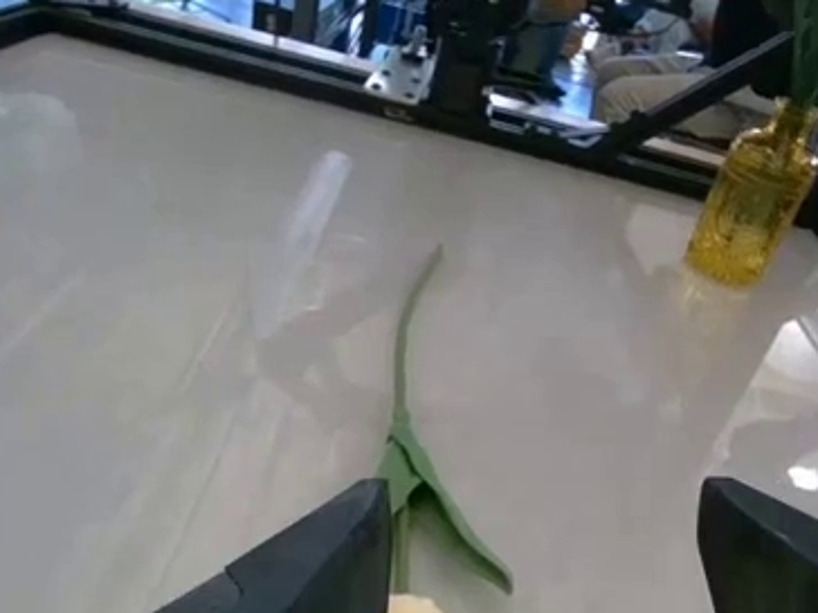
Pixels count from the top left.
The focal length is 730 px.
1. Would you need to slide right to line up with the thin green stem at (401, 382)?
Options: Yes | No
No
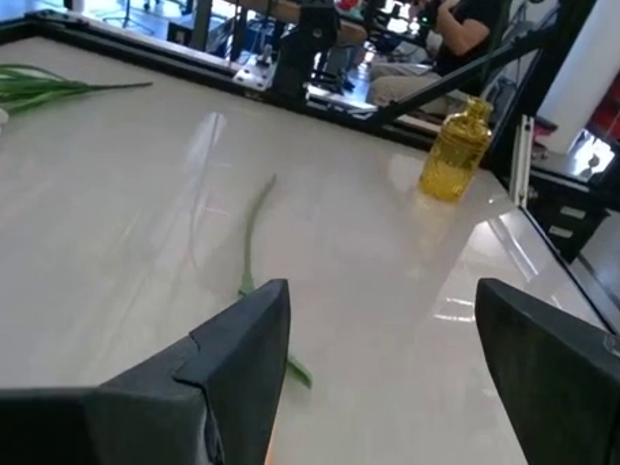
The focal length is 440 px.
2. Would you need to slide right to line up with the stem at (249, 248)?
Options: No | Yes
No
